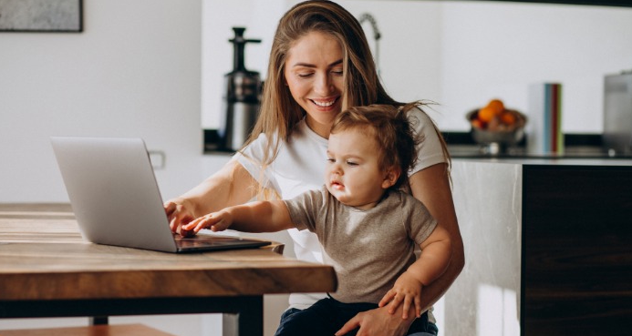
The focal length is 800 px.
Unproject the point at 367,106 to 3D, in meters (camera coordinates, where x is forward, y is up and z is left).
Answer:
(1.58, 0.12, -0.10)

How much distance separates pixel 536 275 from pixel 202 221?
3.60 feet

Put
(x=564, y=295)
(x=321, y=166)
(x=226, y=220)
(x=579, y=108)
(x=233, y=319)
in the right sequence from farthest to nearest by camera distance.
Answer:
(x=579, y=108)
(x=564, y=295)
(x=321, y=166)
(x=226, y=220)
(x=233, y=319)

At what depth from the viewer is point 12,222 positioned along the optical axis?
67.4 inches

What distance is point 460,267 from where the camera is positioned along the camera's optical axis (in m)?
1.61

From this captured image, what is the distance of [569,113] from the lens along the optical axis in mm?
4290

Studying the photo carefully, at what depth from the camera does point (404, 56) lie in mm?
4406

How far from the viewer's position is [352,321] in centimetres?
138

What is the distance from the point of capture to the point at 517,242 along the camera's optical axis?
6.87ft

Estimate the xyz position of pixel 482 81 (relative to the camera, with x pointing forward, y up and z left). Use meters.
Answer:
(4.46, 0.48, -0.93)

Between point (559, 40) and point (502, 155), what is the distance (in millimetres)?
1160

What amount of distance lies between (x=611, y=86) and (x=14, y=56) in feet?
9.22

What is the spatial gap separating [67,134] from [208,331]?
34.2 inches

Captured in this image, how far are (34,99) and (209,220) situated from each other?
1.72m

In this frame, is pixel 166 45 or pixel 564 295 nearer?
pixel 564 295

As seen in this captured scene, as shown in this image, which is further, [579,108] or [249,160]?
[579,108]

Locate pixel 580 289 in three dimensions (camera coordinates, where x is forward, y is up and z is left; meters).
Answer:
(2.18, -0.33, -0.72)

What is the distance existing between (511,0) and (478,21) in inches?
41.3

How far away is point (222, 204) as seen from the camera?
5.97 feet

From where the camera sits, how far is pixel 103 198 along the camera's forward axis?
127cm

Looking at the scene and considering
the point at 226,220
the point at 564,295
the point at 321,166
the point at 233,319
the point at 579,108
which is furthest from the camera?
the point at 579,108

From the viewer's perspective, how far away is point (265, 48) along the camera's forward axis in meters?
3.55
